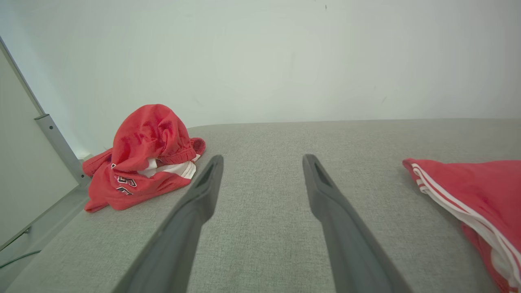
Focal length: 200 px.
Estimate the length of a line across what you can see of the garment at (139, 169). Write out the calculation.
True span ≈ 17.9 cm
Edges: (102, 208), (183, 124)
Apparent span = sqrt((183 - 102)^2 + (208 - 124)^2) = 117 px
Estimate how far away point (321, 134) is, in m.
0.39
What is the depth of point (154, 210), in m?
0.27
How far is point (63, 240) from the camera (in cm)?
25.4
